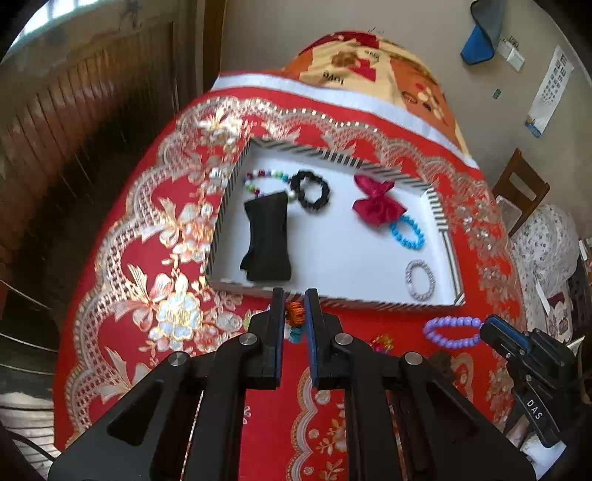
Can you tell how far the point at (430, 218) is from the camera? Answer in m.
About 0.346 m.
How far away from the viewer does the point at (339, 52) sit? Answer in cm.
Somewhere near 45.1 cm.
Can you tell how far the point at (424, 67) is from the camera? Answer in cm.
Around 48.4 cm.
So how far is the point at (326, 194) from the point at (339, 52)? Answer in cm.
approx 47.1 cm
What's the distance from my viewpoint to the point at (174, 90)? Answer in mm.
480 mm or so.
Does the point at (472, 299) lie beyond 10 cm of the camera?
yes
